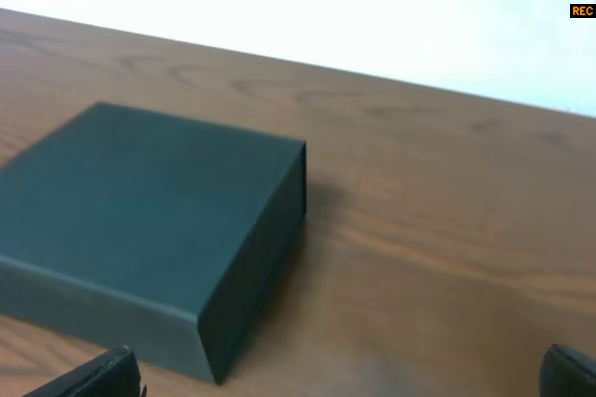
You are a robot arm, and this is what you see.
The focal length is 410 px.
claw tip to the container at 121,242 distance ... 8 inches
